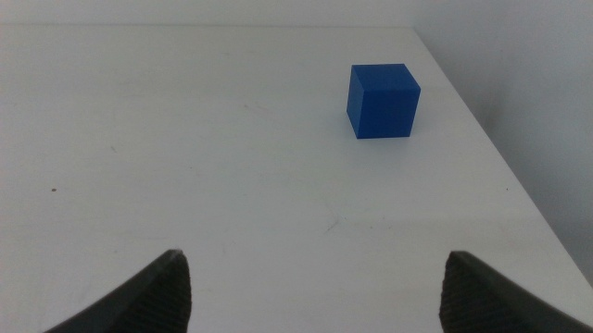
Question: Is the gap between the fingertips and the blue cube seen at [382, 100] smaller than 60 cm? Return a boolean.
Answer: true

